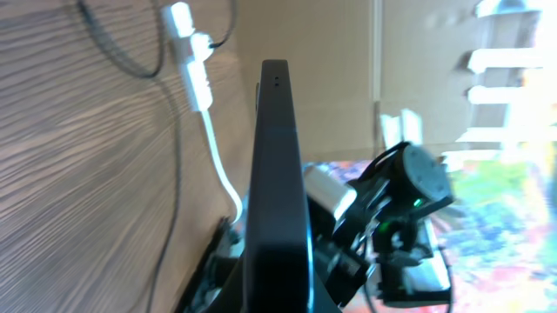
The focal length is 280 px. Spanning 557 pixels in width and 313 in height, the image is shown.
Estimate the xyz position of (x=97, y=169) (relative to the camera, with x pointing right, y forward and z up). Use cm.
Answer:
(-23.1, 35.6, -1.6)

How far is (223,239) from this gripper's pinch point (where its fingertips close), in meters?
0.609

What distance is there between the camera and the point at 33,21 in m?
0.289

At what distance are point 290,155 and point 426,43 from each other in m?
0.926

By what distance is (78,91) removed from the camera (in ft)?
1.102

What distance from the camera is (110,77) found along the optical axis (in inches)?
15.12

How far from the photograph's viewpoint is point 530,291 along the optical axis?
1.196m

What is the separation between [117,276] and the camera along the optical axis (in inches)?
14.89

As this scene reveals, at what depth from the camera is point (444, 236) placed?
1.135 meters

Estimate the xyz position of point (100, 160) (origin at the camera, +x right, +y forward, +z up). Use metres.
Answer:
(-0.230, 0.362, -0.004)

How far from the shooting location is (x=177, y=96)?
0.550 metres

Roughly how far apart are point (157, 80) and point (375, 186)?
0.413m

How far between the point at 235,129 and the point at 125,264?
52.8 centimetres

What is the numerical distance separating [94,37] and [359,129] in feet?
2.634

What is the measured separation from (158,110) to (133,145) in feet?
0.306

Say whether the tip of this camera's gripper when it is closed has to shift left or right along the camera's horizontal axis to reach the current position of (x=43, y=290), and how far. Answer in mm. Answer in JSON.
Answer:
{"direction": "left", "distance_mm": 238}

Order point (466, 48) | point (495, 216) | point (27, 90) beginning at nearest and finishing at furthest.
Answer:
point (27, 90) < point (466, 48) < point (495, 216)

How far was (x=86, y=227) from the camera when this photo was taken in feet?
1.103

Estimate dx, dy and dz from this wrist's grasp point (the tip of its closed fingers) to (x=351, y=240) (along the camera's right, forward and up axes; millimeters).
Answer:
(62, 144, -37)

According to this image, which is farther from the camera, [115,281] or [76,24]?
[115,281]

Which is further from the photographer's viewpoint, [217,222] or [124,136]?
[217,222]

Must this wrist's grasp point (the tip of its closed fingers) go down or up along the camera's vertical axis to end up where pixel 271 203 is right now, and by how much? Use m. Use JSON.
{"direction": "up", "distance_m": 0.023}

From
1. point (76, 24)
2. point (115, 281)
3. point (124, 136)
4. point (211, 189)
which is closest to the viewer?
point (76, 24)

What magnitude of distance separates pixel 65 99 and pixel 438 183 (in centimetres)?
40.5

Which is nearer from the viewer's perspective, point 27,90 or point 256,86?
point 27,90

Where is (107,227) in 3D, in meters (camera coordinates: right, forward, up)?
(-0.225, 0.367, -0.092)

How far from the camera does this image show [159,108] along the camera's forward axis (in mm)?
494
